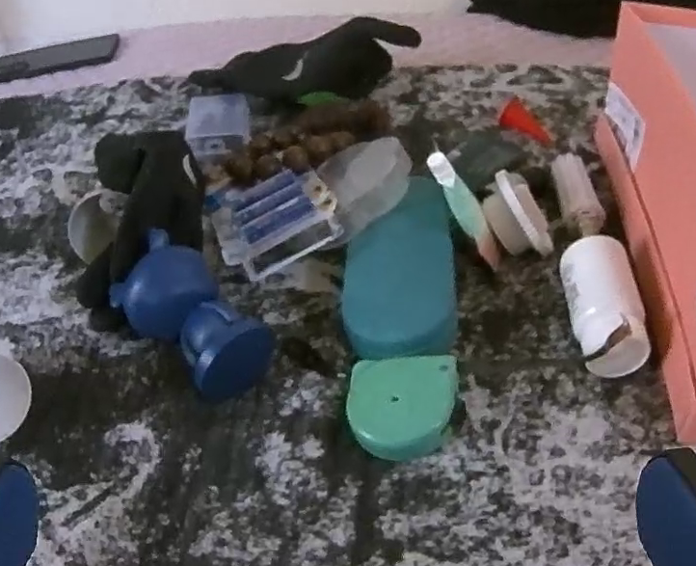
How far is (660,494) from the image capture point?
0.343 feet

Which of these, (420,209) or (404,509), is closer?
(404,509)

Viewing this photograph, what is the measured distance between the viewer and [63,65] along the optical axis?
0.673 metres

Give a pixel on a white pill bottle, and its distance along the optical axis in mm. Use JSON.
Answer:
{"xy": [605, 302], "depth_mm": 348}

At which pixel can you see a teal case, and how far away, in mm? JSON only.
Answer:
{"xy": [401, 268], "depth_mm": 401}

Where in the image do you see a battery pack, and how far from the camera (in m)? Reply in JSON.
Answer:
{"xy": [276, 215], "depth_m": 0.431}

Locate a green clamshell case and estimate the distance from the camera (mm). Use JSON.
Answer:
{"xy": [403, 403], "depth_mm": 338}

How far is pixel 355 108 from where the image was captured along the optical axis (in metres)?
0.535

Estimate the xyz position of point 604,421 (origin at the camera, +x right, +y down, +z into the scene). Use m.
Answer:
(0.140, 0.077, 0.333)

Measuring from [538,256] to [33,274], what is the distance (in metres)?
0.360

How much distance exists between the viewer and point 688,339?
1.047ft

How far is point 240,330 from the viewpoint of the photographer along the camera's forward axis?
0.354m

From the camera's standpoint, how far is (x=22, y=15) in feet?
2.867

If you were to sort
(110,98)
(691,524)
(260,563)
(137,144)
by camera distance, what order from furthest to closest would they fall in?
(110,98) > (137,144) > (260,563) > (691,524)

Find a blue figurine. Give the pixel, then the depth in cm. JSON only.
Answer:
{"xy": [194, 311], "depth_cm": 37.5}

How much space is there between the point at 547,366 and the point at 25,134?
1.732 feet

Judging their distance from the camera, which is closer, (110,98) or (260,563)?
(260,563)

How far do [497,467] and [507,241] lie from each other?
162mm

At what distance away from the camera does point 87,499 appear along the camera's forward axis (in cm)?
31.7

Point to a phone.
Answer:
(54, 56)

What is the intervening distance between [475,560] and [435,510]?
3.4cm

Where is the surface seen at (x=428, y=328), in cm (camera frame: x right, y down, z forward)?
(4.6, 2.6, 36.9)

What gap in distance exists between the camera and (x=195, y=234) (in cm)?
42.2
